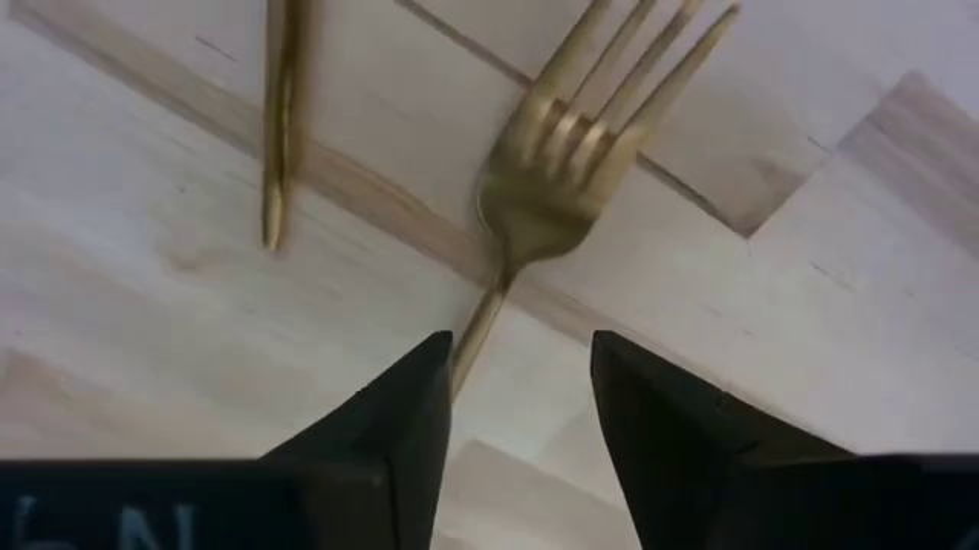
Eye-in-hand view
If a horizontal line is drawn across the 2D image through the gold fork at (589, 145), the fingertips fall below it.
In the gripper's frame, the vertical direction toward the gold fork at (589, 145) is up.
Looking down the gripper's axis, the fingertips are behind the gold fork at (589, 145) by 1.0 centimetres.
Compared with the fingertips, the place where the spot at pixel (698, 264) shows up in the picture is higher.
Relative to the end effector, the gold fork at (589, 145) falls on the right.
